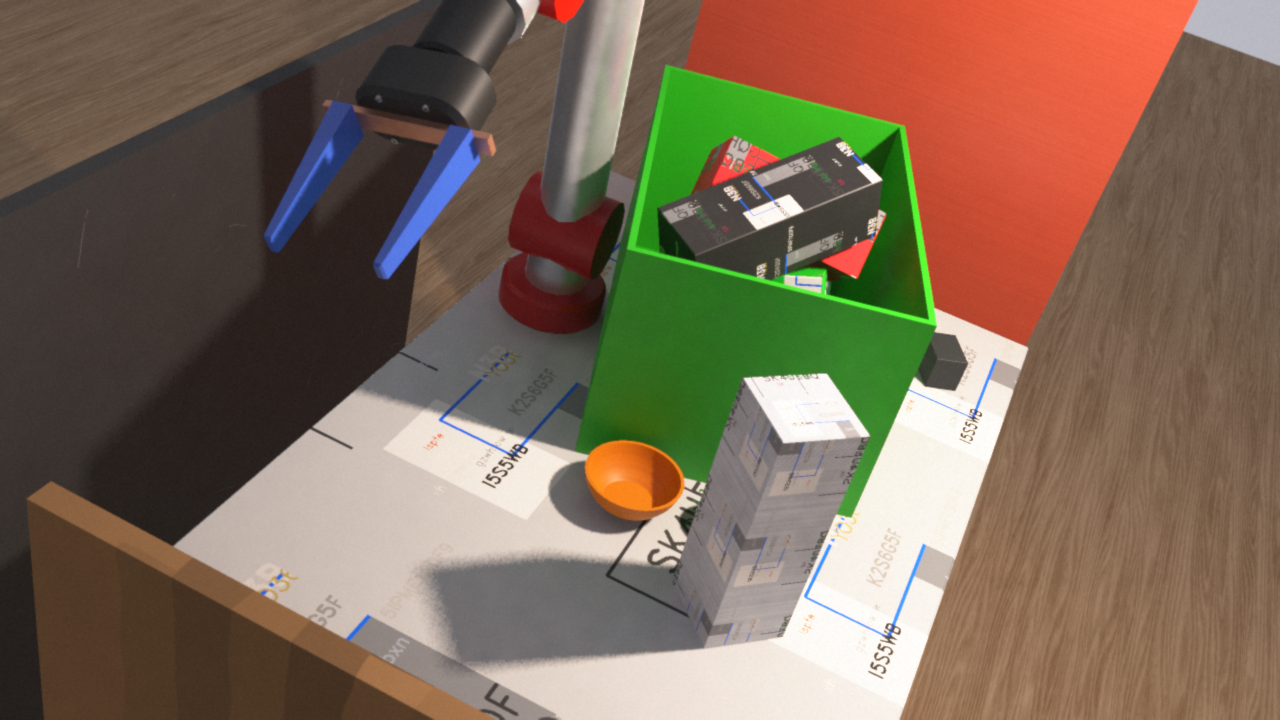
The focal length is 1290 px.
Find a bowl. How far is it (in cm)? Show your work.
Location: (633, 479)
Opposite edges: (600, 446), (665, 511)
Size in pixels = √((665 − 600)² + (511 − 446)²) = 92 px
Real size ≈ 8.1 cm
Depth = focal length × real size ÷ size in pixels = 1290 × 8.1 ÷ 92 = 113.6 cm
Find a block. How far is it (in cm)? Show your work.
Location: (943, 363)
Opposite edges: (933, 387), (956, 337)
Size in pixels = √((956 − 933)² + (387 − 337)²) = 55 px
Real size ≈ 6.1 cm
Depth = focal length × real size ÷ size in pixels = 1290 × 6.1 ÷ 55 = 143.1 cm
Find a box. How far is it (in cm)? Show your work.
Location: (777, 214)
Opposite edges: (678, 257), (880, 178)
Size in pixels = √((880 − 678)² + (257 − 178)²) = 217 px
Real size ≈ 19.2 cm
Depth = focal length × real size ÷ size in pixels = 1290 × 19.2 ÷ 217 = 114.1 cm
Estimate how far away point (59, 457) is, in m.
1.229
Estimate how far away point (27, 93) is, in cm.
285.0
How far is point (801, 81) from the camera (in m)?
1.692
